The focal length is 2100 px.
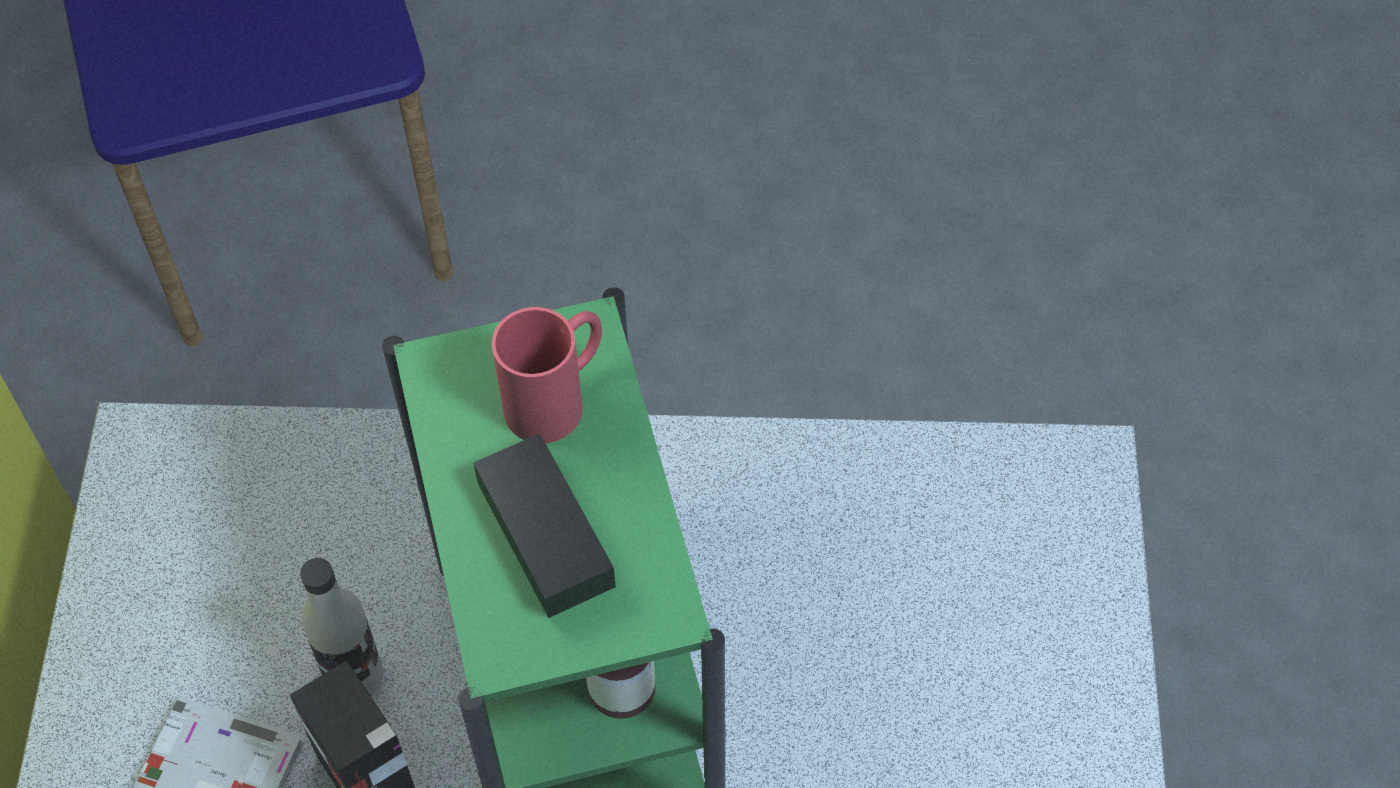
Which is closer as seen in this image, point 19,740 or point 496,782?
point 496,782

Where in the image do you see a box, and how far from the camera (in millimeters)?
(350,732), 1952 millimeters

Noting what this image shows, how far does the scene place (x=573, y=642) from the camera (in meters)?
1.691

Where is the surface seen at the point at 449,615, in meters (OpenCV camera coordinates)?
(-0.260, 0.230, 2.183)

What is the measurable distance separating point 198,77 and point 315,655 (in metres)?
1.010

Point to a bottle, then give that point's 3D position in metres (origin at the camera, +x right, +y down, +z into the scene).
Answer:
(338, 625), at (-0.344, 0.220, 2.004)

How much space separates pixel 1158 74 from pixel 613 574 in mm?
1941

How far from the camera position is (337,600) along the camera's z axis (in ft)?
6.515

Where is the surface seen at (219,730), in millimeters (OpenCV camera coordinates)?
(-480, 336, 2102)

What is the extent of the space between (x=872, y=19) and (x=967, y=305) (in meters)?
0.571

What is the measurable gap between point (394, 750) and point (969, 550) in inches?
25.31

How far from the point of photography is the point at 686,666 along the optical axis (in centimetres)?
190.7

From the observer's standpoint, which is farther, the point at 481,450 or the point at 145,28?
the point at 145,28

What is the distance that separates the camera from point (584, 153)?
10.730ft

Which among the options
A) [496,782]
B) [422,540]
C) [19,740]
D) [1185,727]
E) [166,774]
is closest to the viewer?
[496,782]

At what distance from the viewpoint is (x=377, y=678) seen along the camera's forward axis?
2.129 metres

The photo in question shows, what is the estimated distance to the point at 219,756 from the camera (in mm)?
2087

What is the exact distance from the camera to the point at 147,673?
2.152 meters

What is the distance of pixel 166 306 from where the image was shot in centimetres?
312.9
